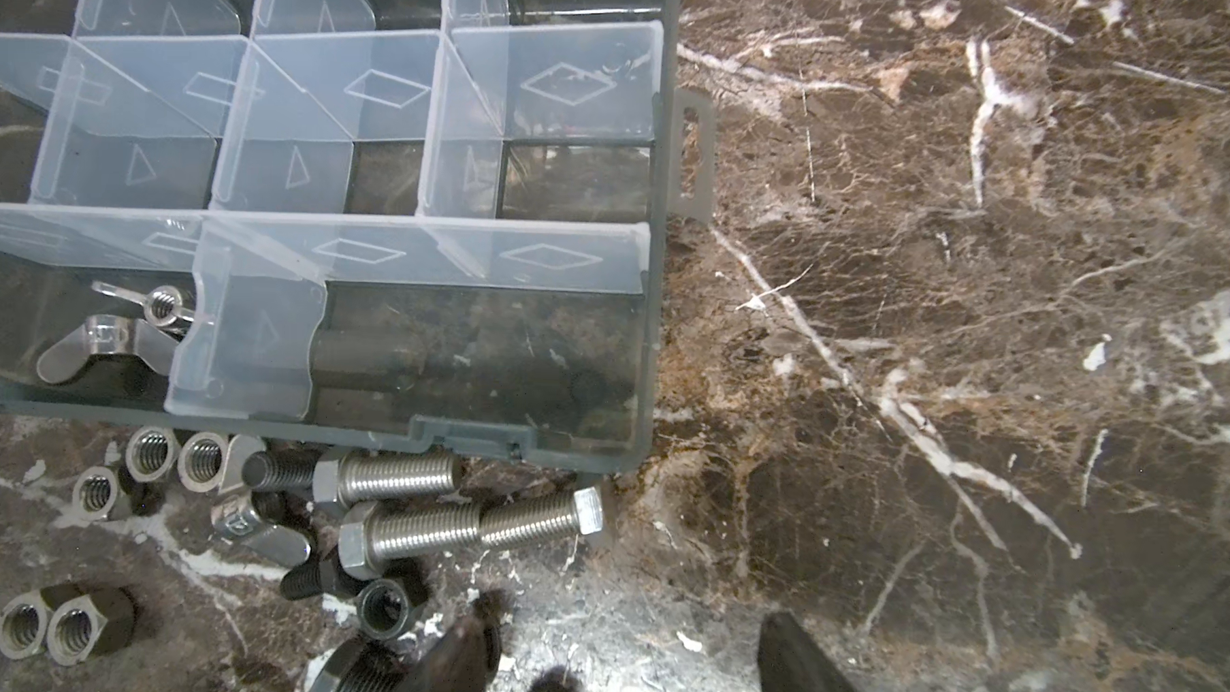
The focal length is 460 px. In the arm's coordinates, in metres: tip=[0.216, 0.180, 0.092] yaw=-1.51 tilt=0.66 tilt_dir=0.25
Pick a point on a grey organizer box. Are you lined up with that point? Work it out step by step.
Grey organizer box: at (458, 325)
Where the gripper would land if lowered straight down: (650, 561)
Offset right in the image ≈ -0.082 m
Offset up in the image ≈ 0.090 m
Image right, in the arm's axes = (cos(yaw), sin(yaw)) = (cos(-1.51), sin(-1.51)) = (0.061, -0.998)
Image up, in the arm's axes = (-sin(yaw), cos(yaw)) = (0.998, 0.061)
Move = offset right * image right + offset up * image up = -0.082 * (0.061, -0.998) + 0.090 * (0.998, 0.061) = (0.085, 0.087) m
New position = tip + move = (0.216, 0.180) + (0.085, 0.087) = (0.301, 0.267) m
Length of the move = sqrt(0.085^2 + 0.087^2) = 0.122 m
Lined up (within 0.02 m)? 0.122 >= 0.02, so no
